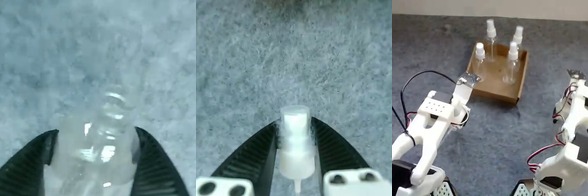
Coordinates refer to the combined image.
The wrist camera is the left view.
How far does the camera sit from the spot at pixel x=86, y=128 in millimetres? A rough figure will do.
126
Which one is closer to the lens, the spot at pixel x=174, y=182 or the spot at pixel x=115, y=66, in this image?
spot at pixel x=174, y=182
Now find how far the spot at pixel x=115, y=66 is from the spot at pixel x=92, y=133. [millimetres] A rough figure will do.
41
Is the spot at pixel x=92, y=133 more distant from the camera than 50 mm?
yes
Roughly how far is the spot at pixel x=86, y=128 from the spot at pixel x=161, y=141 in the actual scene in millimetres? A rough figure will do.
48
Can you tell me whether the spot at pixel x=113, y=47 or the spot at pixel x=161, y=141 is closer to the camera?
spot at pixel x=113, y=47
